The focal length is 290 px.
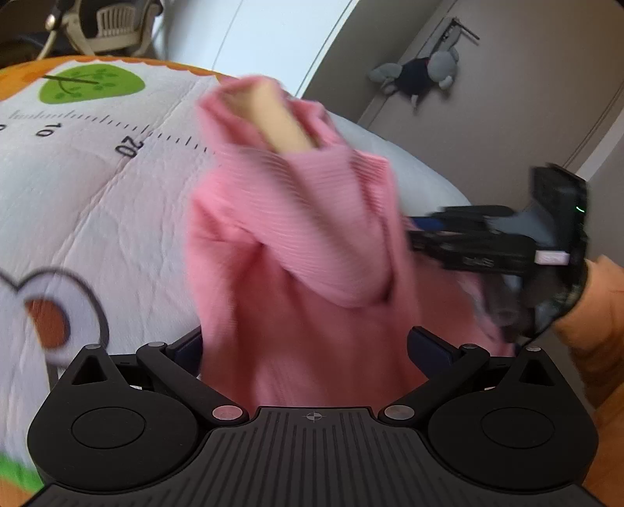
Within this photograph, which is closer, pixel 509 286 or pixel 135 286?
pixel 135 286

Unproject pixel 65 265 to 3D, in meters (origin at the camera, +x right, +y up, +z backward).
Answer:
(-0.141, -0.005, -0.122)

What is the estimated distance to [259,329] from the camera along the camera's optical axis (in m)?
0.149

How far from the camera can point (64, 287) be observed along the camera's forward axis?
11.5cm

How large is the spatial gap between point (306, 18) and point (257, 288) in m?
0.803

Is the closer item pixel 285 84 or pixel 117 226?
pixel 117 226

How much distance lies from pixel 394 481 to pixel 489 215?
1.026ft

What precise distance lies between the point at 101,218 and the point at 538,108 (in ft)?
4.294

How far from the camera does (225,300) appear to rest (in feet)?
0.472

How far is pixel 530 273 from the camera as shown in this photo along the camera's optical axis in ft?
0.685

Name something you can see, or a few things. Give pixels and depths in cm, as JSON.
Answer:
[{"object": "bed quilt", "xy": [97, 187], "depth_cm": 16.3}]

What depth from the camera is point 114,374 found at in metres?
0.066

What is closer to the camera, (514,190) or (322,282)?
(322,282)

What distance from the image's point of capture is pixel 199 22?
0.744 meters

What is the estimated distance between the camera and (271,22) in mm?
648

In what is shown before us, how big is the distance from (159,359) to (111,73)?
40.6cm

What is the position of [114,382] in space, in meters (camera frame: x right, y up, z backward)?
(-0.055, -0.035, -0.062)

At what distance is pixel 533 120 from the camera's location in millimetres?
800
